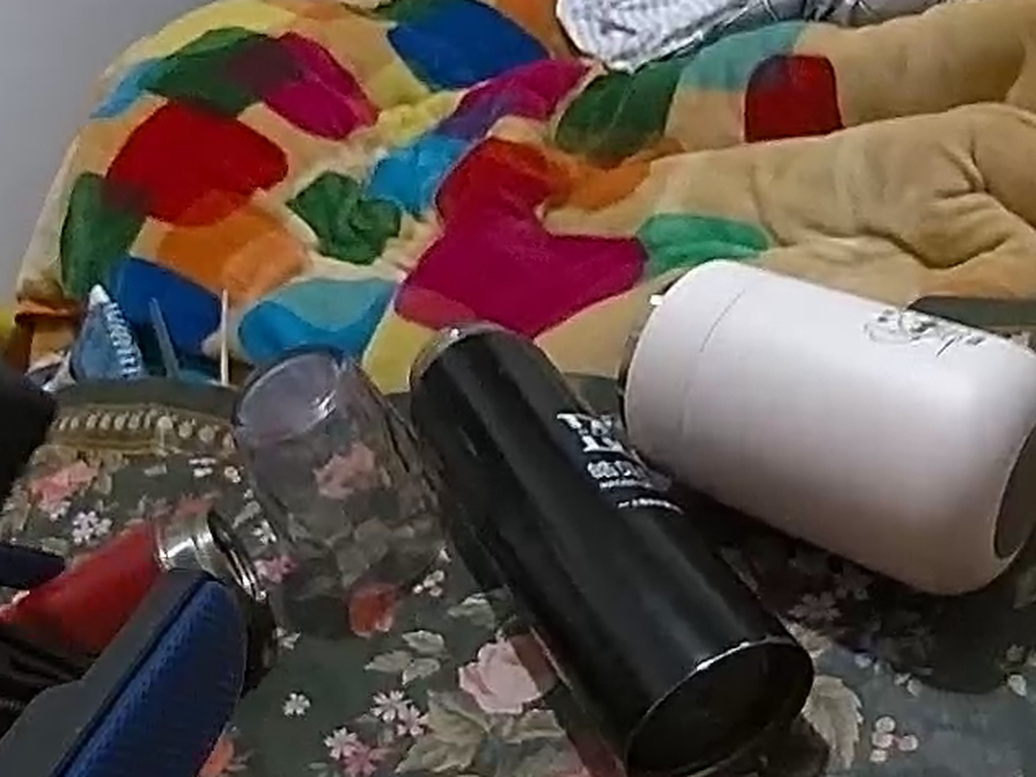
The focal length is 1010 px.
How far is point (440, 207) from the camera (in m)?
0.816
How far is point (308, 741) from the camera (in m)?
0.322
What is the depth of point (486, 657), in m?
0.339
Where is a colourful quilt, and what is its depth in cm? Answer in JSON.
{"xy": [365, 171], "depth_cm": 90.2}
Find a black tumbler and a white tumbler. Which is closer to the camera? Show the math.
Black tumbler: pixel (691, 678), depth ≈ 24.8 cm
White tumbler: pixel (891, 435), depth ≈ 28.1 cm
Depths: 24.8 < 28.1
Closer: black tumbler
